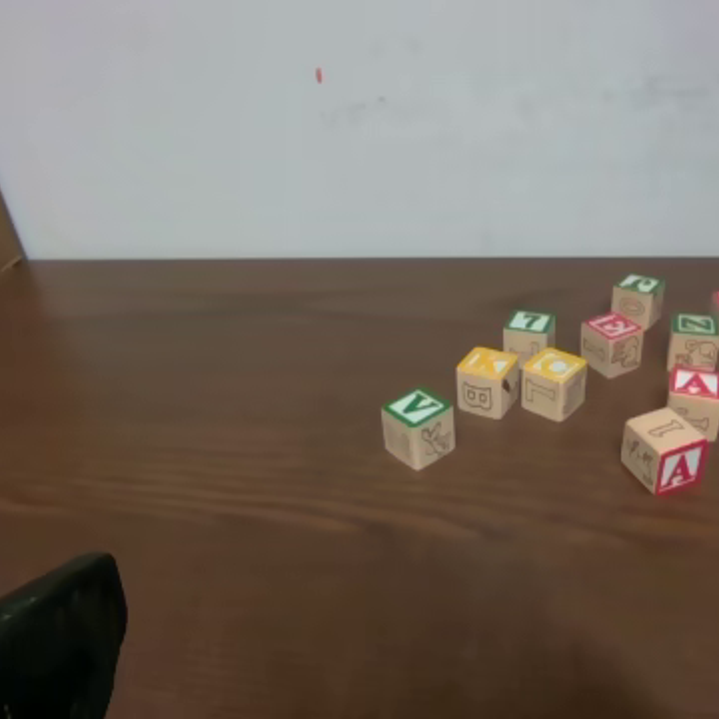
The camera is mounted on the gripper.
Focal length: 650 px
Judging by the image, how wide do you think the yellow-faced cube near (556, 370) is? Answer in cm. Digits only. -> 4
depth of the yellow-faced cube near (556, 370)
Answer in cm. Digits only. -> 39
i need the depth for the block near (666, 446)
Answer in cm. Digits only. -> 32
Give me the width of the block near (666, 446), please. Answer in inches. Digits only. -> 2
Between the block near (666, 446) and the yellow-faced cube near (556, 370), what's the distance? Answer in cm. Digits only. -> 9
